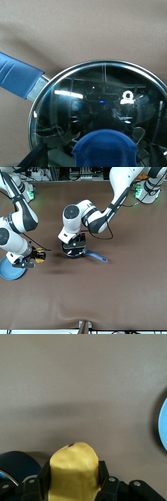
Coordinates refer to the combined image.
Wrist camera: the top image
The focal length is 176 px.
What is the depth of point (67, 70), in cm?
17.9
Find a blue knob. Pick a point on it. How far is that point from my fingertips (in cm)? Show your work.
Where the fingertips would meet: pixel (98, 154), depth ≈ 16.4 cm
Blue knob: pixel (105, 160), depth ≈ 15.2 cm
Ahead = object depth - fingertip depth = 15.2 - 16.4 = -1.2 cm
Right of the fingertips ≈ 0.6 cm
Down from the fingertips ≈ 0.0 cm
Distance = sqrt(ahead^2 + right^2 + down^2) = sqrt((-1.2)^2 + 0.6^2 + 0.0^2) = 1.3 cm
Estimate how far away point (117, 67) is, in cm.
17.8
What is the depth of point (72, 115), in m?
0.186
